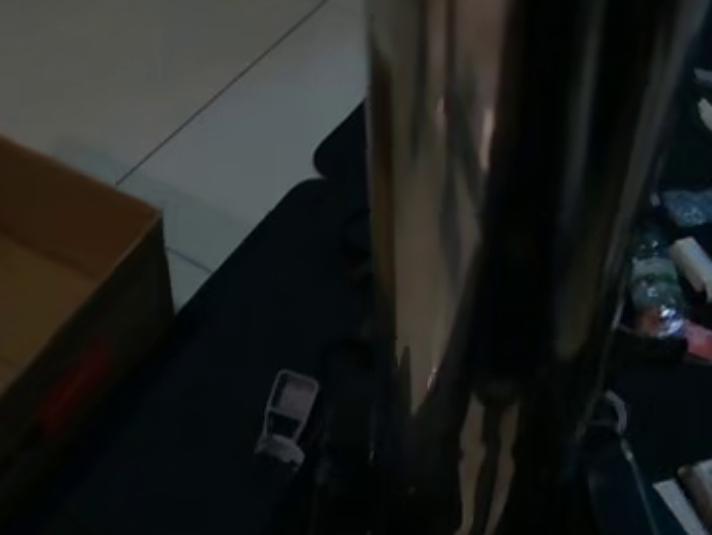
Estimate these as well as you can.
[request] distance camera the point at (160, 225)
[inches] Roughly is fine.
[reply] 29 in
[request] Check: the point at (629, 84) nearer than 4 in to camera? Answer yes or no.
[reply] yes
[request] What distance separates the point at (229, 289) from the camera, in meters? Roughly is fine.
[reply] 0.91 m
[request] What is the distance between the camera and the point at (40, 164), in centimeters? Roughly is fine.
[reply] 78 cm
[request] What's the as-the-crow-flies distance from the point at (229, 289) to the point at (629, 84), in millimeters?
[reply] 859 mm
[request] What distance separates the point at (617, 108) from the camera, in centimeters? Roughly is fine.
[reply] 7 cm
